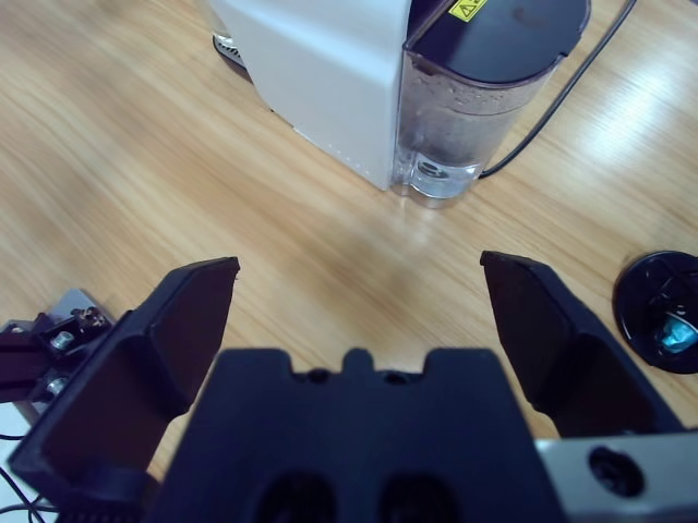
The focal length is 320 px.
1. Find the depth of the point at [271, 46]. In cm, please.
About 24.5cm
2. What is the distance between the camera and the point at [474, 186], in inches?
About 12.9in
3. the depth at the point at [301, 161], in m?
About 0.345m
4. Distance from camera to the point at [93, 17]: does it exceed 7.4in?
Yep
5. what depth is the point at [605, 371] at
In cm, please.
About 6.8cm
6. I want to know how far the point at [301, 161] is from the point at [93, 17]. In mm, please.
About 366mm
